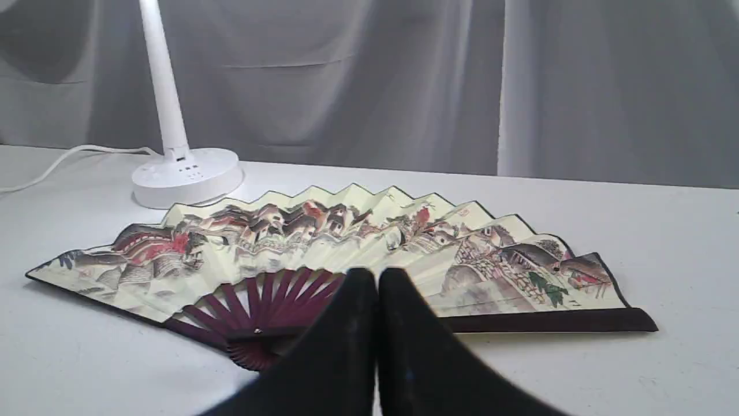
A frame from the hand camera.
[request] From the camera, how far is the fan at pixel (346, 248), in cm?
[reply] ~55.4 centimeters.
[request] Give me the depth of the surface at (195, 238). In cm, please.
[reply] ~59.9 centimeters.
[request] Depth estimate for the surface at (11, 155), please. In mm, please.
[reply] ~950 millimeters.
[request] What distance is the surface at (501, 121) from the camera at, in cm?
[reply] ~123.6 centimeters.
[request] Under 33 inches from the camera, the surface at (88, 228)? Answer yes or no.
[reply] Yes.
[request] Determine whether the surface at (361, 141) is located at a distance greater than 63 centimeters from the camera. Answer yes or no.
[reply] Yes.
